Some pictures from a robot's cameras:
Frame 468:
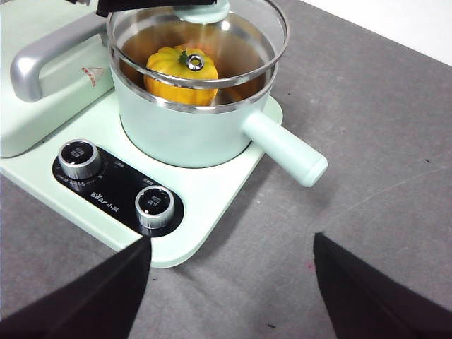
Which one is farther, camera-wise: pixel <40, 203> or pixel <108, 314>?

Pixel <40, 203>.

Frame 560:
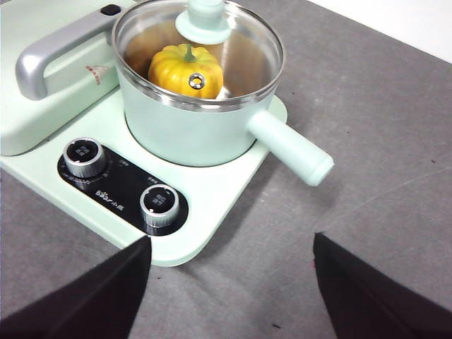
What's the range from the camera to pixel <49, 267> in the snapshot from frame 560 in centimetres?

About 30.0 cm.

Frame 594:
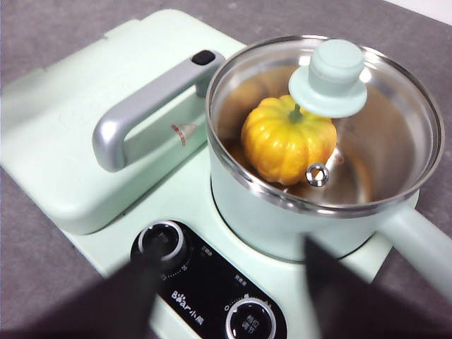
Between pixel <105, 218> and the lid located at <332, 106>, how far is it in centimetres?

About 18.7 cm.

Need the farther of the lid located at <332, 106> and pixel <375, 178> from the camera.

Pixel <375, 178>.

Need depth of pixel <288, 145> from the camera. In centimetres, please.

About 25.1 cm.

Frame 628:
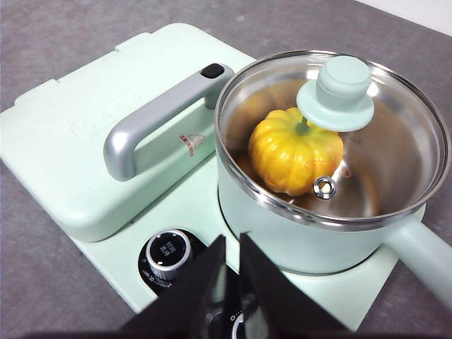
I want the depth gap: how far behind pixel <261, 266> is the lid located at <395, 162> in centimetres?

About 15.7 cm.

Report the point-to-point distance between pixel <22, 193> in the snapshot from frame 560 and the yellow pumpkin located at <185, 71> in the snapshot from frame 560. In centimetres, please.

About 21.5 cm.

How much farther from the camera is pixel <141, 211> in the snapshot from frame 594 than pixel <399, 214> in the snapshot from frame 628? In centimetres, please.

8.5 cm.

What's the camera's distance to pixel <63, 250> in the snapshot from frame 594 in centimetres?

About 30.6 cm.

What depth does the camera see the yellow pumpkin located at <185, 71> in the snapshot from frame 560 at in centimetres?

About 32.8 cm.

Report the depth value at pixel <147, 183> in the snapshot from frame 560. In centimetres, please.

About 30.3 cm.

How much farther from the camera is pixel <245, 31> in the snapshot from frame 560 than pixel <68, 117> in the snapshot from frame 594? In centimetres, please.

5.0 cm.

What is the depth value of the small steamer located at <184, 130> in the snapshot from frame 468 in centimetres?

About 27.9 cm.

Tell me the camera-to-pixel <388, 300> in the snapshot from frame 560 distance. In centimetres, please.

About 7.5 cm.

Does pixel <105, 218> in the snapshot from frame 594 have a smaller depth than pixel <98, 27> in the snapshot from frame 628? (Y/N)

Y.

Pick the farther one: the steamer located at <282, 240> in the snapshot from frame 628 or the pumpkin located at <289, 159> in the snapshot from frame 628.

The pumpkin.

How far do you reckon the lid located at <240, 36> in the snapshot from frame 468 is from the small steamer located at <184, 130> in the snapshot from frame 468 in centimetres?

About 13.1 cm.

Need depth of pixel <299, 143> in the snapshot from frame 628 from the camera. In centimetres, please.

About 25.9 cm.

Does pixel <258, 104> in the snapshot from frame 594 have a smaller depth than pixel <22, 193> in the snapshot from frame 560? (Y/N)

Y.

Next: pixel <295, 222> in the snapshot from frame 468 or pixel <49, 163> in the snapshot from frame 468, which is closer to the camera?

Pixel <49, 163> in the snapshot from frame 468.

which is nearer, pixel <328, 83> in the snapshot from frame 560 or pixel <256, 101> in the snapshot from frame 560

Pixel <256, 101> in the snapshot from frame 560.

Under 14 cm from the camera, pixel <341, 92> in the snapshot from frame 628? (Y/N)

N.

